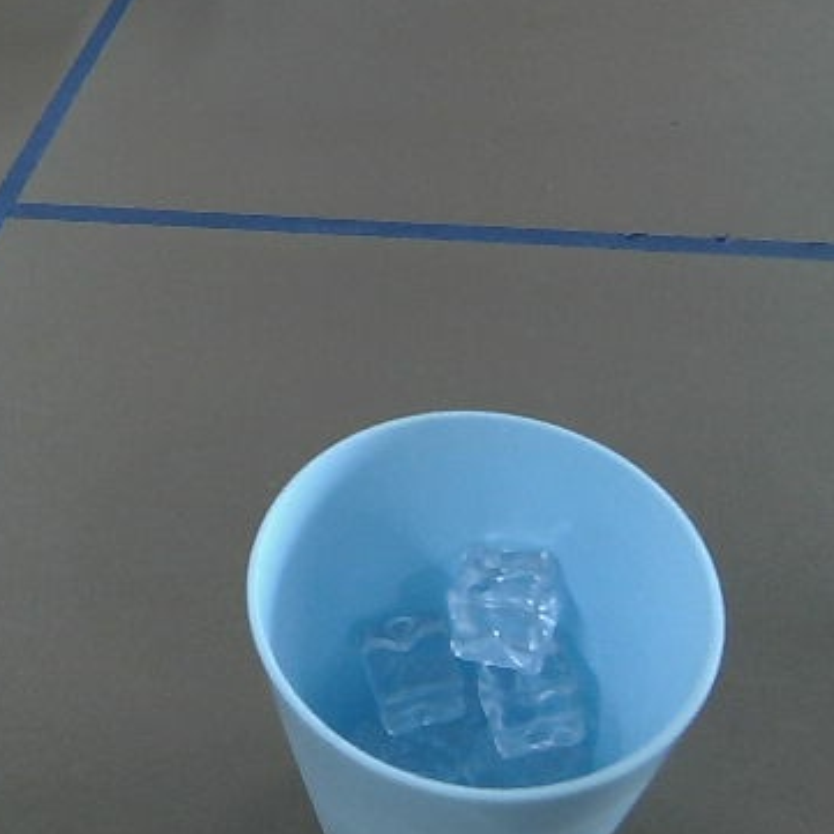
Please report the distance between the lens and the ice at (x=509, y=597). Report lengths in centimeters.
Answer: 21.2 cm
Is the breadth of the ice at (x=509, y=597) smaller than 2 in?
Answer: yes
